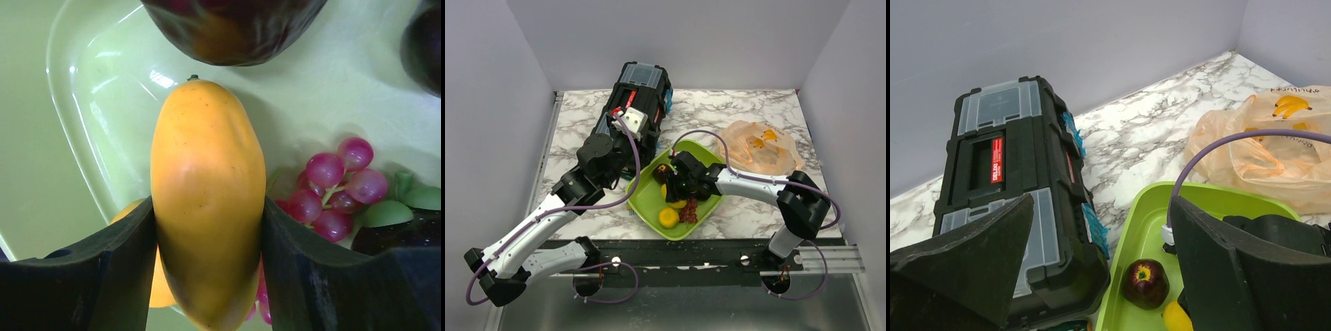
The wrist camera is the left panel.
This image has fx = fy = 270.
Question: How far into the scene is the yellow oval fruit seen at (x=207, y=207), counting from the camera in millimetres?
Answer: 105

